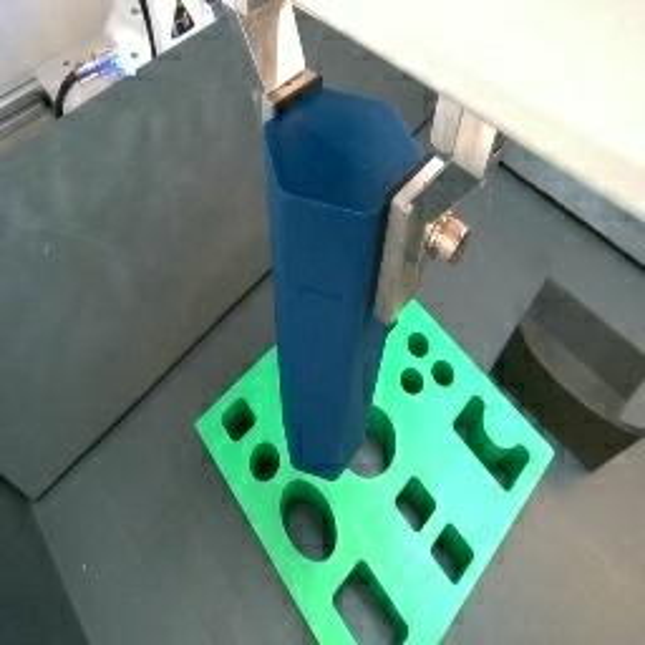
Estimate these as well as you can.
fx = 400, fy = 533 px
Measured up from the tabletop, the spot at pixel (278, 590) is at 0.000 metres.
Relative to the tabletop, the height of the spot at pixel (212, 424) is 0.050 metres.
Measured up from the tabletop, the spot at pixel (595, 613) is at 0.000 metres.
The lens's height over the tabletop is 0.395 metres.
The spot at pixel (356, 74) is 0.078 metres above the tabletop.
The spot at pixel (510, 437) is 0.050 metres above the tabletop.
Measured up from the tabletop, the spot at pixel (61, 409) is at 0.047 metres.
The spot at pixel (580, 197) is 0.021 metres above the tabletop.
